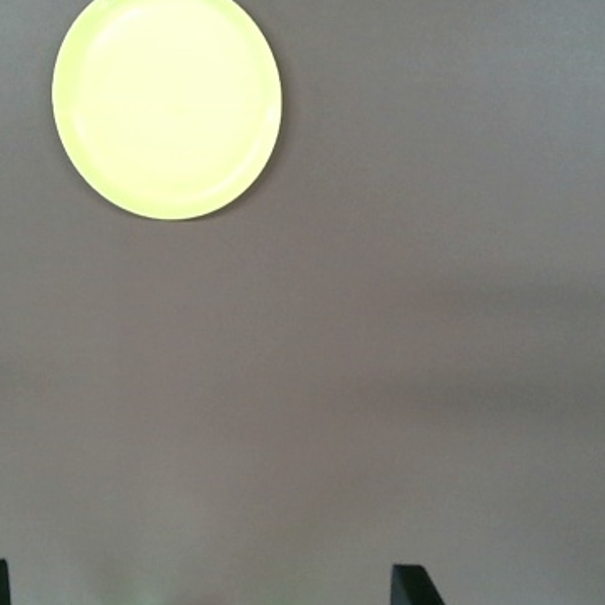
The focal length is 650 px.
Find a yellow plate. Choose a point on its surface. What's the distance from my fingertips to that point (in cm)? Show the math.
Where the fingertips would meet: at (207, 580), depth ~ 16.4 cm
Yellow plate: at (166, 76), depth ~ 52.8 cm
Forward = object depth - fingertip depth = 52.8 - 16.4 = 36.4 cm
Right of the fingertips ~ -5.8 cm
Down from the fingertips ~ -28.0 cm
Straight-line distance = sqrt(forward**2 + right**2 + down**2) = sqrt(36.4**2 + (-5.8)**2 + (-28.0)**2) = 46.3 cm
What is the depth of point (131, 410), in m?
0.632
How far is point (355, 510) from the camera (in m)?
0.664
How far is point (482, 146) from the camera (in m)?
0.544
